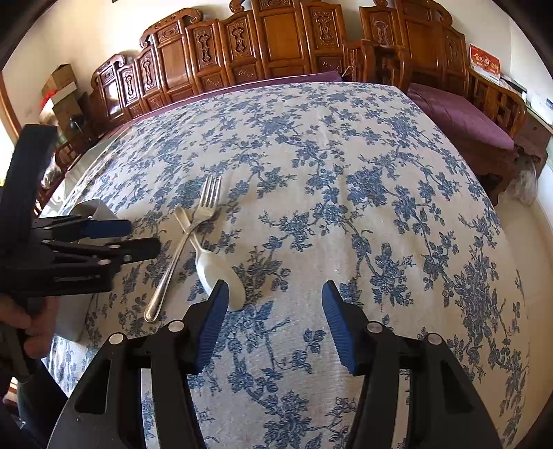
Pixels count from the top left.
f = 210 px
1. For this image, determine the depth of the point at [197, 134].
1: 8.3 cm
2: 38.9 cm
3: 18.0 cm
2
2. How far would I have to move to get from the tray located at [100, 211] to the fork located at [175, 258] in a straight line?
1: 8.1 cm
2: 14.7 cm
2
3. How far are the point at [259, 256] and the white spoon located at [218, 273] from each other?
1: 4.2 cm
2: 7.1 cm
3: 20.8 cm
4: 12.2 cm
1
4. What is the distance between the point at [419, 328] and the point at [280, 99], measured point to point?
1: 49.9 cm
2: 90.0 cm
1
